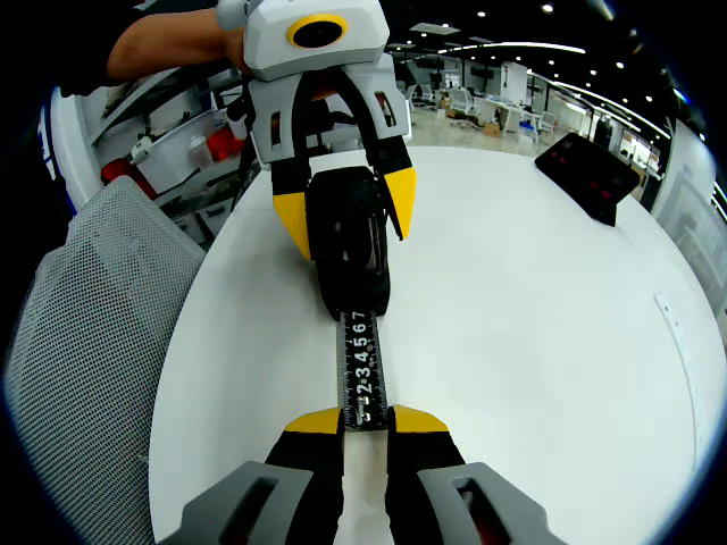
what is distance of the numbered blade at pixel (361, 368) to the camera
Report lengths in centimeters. About 13.2 cm.
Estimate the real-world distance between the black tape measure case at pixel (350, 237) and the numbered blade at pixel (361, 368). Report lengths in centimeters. About 7.4 cm.
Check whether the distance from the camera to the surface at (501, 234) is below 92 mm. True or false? False.
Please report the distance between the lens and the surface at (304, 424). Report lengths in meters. About 0.083 m.
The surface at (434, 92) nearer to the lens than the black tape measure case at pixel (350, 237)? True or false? False.
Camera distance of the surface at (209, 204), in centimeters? About 118.8 cm.
